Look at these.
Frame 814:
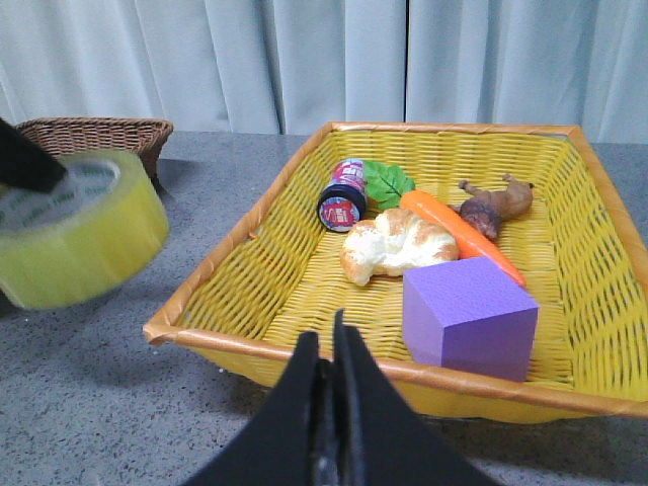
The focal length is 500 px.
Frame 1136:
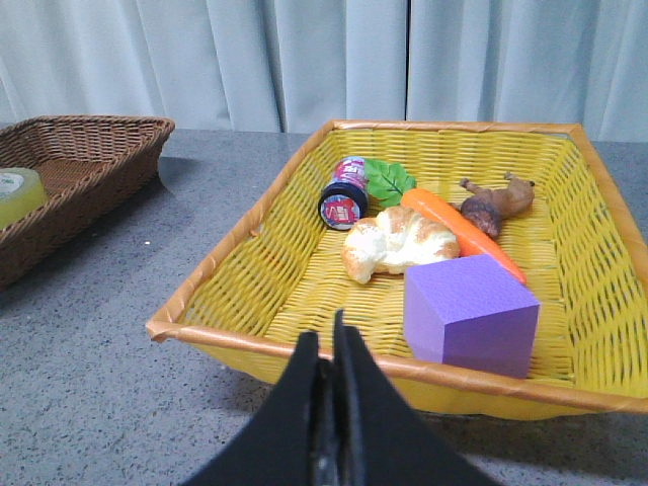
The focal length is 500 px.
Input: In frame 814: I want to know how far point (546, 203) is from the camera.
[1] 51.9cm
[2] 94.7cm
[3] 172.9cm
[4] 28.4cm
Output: 1
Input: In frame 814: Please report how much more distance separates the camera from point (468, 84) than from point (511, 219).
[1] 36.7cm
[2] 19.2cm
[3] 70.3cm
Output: 2
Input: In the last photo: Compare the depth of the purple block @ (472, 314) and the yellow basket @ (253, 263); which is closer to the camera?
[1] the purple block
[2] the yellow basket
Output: 1
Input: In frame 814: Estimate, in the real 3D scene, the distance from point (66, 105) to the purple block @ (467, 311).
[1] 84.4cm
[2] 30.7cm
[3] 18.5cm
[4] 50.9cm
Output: 1
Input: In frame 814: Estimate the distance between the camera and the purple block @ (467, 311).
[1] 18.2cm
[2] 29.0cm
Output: 2
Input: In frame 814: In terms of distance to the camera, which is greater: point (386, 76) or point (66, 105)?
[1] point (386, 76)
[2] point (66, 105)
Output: 2
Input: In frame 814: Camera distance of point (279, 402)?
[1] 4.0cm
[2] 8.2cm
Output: 2
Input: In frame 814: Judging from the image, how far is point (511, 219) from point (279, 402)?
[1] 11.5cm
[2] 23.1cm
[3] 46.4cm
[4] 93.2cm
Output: 3
